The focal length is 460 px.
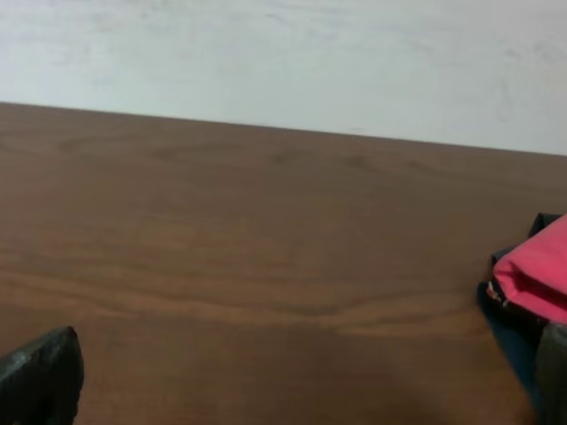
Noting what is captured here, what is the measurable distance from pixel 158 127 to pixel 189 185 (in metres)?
0.149

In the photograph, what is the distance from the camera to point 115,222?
41.2 cm

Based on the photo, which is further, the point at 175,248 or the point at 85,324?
the point at 175,248

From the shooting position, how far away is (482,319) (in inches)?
13.70

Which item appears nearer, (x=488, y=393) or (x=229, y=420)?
(x=229, y=420)

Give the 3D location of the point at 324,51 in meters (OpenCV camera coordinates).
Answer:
(0.052, -0.202, 0.571)

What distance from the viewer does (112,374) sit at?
0.936 feet

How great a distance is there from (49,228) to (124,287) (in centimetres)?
10.6

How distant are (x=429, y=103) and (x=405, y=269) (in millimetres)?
304

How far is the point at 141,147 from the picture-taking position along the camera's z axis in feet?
1.761

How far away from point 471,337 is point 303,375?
0.129m

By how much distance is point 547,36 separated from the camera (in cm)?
55.6

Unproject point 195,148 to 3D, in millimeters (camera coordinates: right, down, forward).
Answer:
(-103, -75, 545)

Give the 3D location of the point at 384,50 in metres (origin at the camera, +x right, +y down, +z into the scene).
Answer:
(0.128, -0.205, 0.569)

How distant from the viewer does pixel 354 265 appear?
0.392 m

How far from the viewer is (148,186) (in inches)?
18.37

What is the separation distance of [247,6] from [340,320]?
1.293 feet

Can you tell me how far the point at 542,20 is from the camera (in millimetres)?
547

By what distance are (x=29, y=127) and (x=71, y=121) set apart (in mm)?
47

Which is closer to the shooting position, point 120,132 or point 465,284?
point 465,284

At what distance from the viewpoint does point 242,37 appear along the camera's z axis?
1.848ft

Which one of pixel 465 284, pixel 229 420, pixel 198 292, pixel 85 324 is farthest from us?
pixel 465 284

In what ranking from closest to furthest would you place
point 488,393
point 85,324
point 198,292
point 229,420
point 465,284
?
1. point 229,420
2. point 488,393
3. point 85,324
4. point 198,292
5. point 465,284
